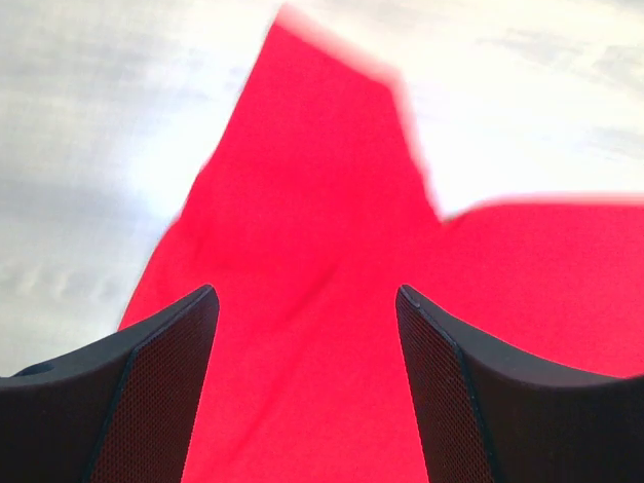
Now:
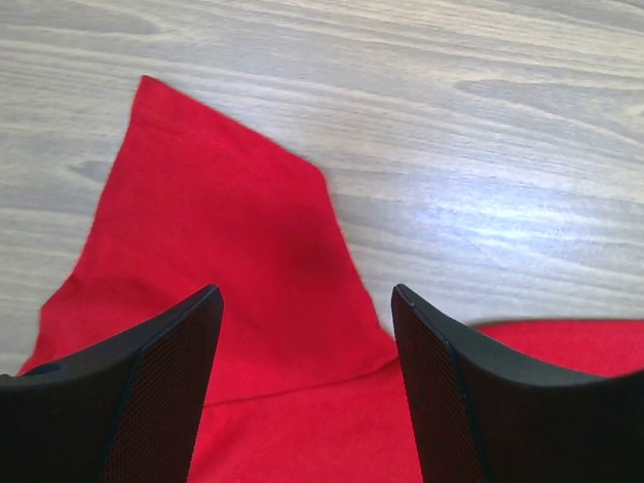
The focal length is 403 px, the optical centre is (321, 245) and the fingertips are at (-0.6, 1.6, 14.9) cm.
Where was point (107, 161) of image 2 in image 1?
[239, 85]
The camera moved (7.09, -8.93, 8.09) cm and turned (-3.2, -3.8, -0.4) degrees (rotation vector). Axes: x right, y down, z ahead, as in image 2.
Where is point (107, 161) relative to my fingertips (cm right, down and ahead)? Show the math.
Same point in image 1: (239, 85)
Lens distortion: small
Corrected for the turn = (239, 85) rotated by (3.2, 3.8, 0.4) degrees = (266, 60)
Shift in x = 266 - 107 = 159 px
Pixels from centre = 266 - 321 = -55 px
Depth = (focal length * move right - pixels from centre * move ahead) / shift = (403 * 7.09 - (-55) * 8.09) / 159 = (2857.27 - (-444.95)) / 159 = 3302.22 / 159 = 20.8 cm
Right of the camera ~ -11.2 cm
Down from the camera ~ -4.3 cm
From the fingertips = (right, down, depth) - fingertips = (-11.2, -4.3, 20.8) - (-0.6, 1.6, 14.9) = (-10.6, -5.9, 5.9) cm
Between the fingers? no
